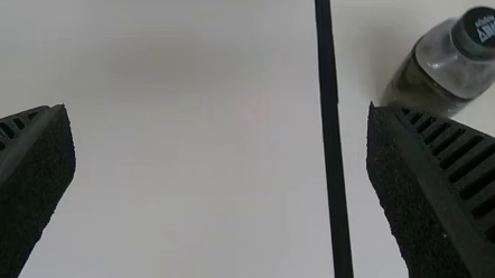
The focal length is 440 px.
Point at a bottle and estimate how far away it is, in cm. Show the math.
Position in the image: (456, 61)
Edge pixels: (421, 37), (478, 94)
Span in pixels = √((478 − 421)² + (94 − 37)²) = 81 px
Real span ≈ 6.4 cm
Depth = focal length × real span / span in pixels = 440 × 6.4 / 81 = 34.8 cm
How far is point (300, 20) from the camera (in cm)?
51.3
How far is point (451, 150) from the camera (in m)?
0.09
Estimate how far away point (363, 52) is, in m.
0.50
